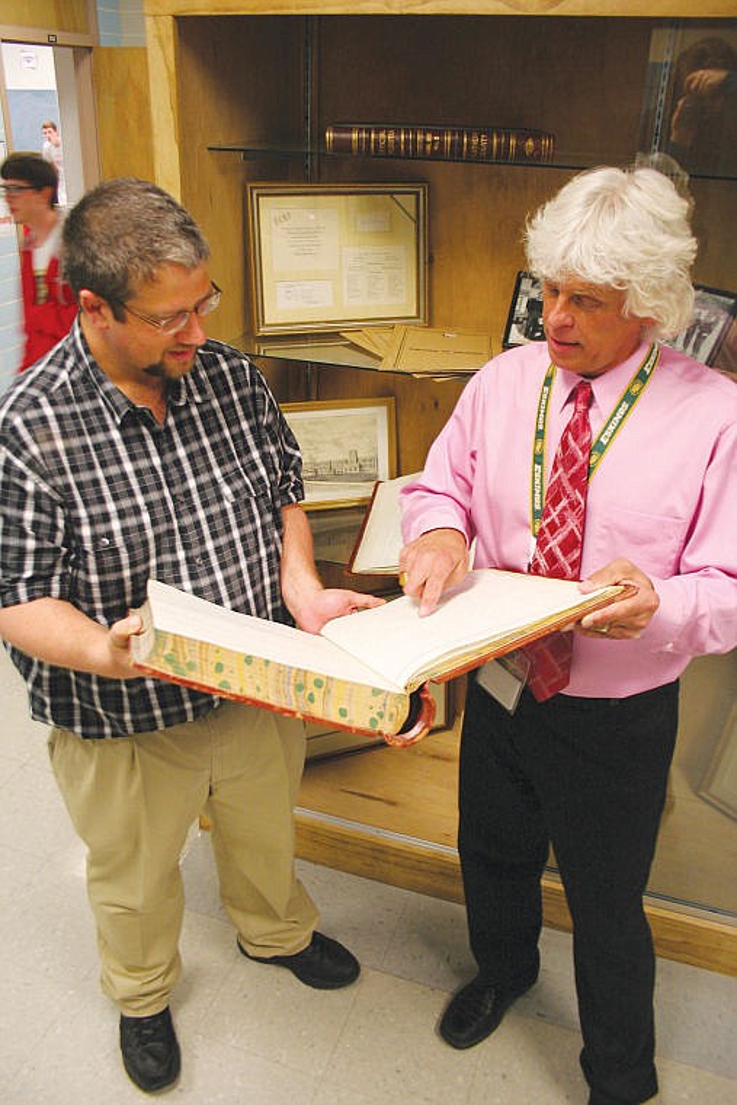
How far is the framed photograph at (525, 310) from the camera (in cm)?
192.0
